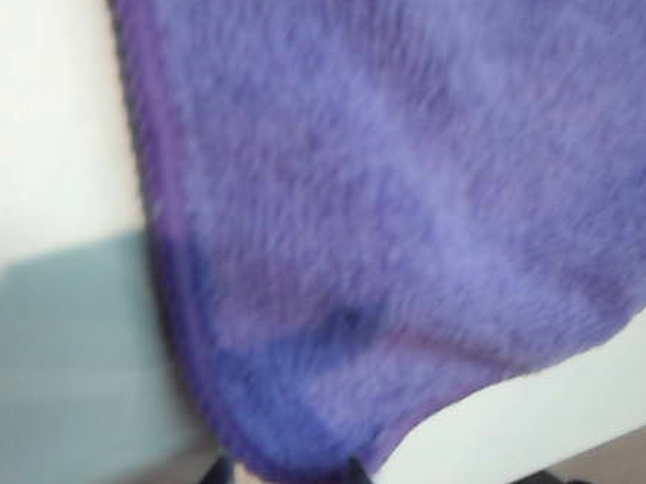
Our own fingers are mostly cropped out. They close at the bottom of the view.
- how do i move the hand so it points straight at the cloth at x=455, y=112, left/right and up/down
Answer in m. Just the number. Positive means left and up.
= [-0.028, 0.036]
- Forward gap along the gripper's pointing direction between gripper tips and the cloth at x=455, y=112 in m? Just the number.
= 0.054
